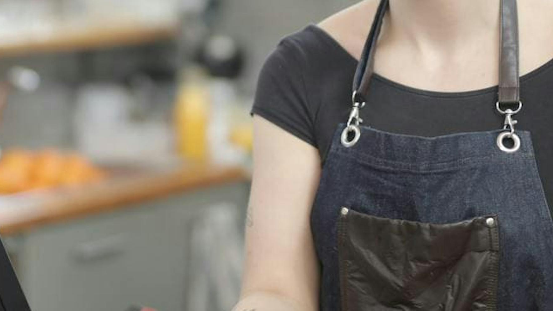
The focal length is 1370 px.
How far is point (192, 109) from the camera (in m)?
4.656
